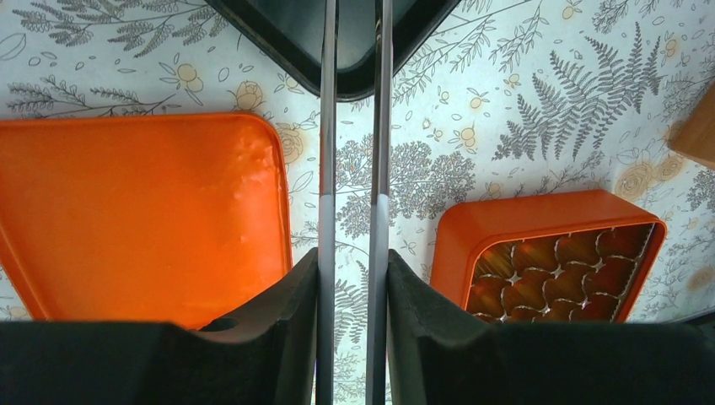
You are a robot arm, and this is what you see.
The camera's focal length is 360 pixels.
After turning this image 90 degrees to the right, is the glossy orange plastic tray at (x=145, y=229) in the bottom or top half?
top
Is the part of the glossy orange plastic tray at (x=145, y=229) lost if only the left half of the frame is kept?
no
